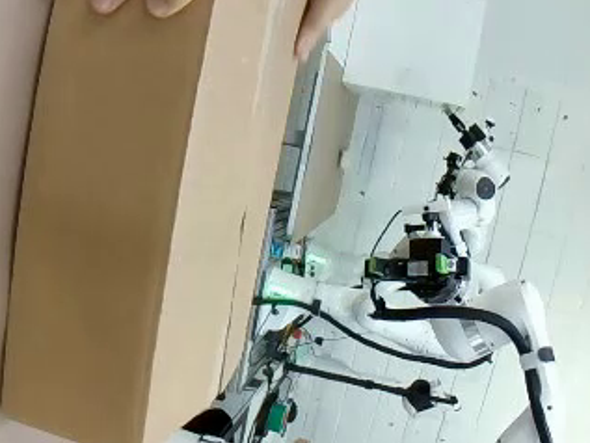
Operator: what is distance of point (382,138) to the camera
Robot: It's roughly 338.8 cm from the lens.
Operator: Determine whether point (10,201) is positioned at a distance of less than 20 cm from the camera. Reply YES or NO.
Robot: NO.
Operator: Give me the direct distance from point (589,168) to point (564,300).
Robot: That's roughly 69.1 cm.
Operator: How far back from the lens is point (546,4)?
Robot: 317.8 cm, roughly.
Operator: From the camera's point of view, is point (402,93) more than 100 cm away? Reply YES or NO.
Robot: YES.
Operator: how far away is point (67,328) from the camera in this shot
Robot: 37.6 cm.
